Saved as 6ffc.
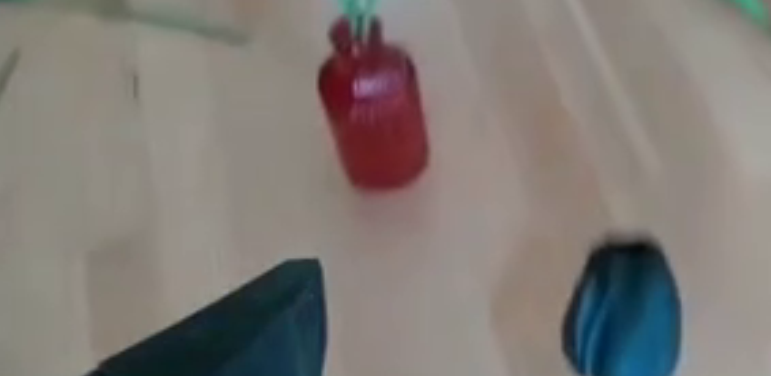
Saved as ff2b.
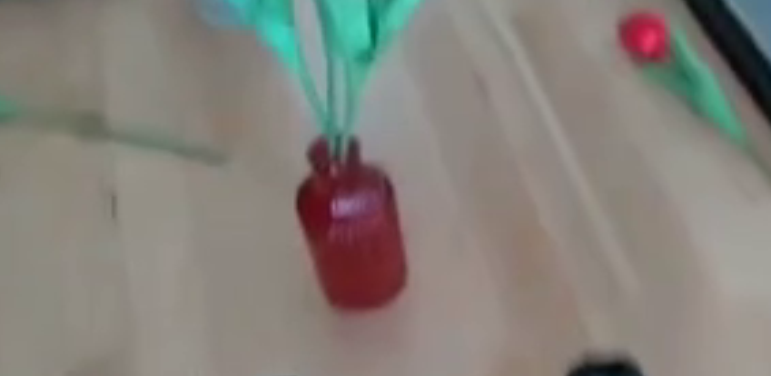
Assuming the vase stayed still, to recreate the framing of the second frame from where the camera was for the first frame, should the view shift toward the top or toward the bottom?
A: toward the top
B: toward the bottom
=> A: toward the top
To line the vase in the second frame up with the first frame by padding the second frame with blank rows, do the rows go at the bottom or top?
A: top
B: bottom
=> B: bottom
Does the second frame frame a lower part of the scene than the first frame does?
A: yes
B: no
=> B: no
